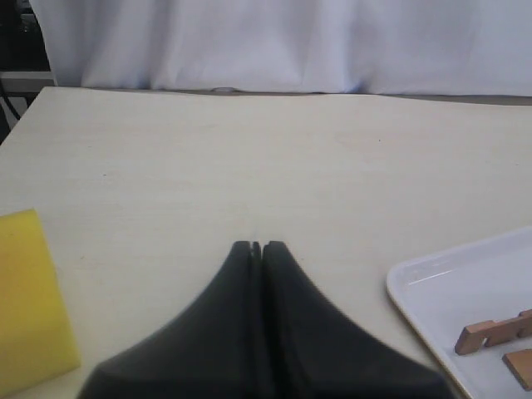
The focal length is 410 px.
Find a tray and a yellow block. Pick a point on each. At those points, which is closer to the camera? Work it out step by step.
Tray: pixel (465, 287), depth ≈ 34.7 cm
Yellow block: pixel (25, 308), depth ≈ 24.9 cm
Comparison: 24.9 < 34.7
Closer: yellow block
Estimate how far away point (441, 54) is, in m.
0.626
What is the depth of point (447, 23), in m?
0.605
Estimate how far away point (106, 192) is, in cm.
44.4
